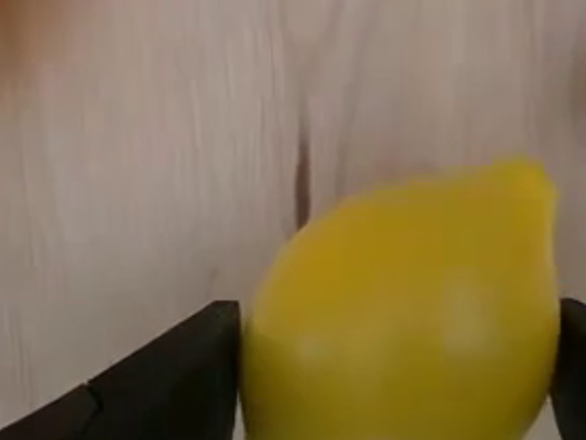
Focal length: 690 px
**Please give distance of pixel (9, 312) from the yellow lemon at (405, 367).**
~77 mm

**Please give distance of pixel (102, 202) from pixel (493, 72).**
~73 mm

**Please give distance of pixel (111, 221) from pixel (580, 297).**
~84 mm

**Please give distance of pixel (333, 250) from pixel (53, 373).**
~63 mm

**Depth of the yellow lemon at (405, 367) from the viewer?**
The yellow lemon at (405, 367) sits about 86 mm away.

**How much distance separates the camera from pixel (9, 312)?**
About 126 mm.

